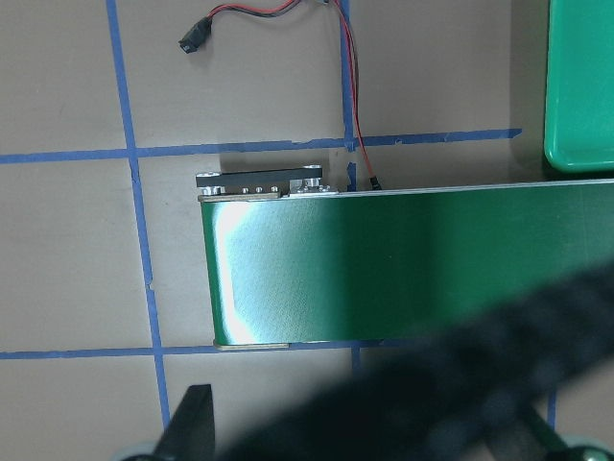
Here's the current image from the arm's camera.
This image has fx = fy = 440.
Figure out the distance from the fingertips to the plug at pixel column 197, row 36.
Answer:
My estimate: 40.2 centimetres.
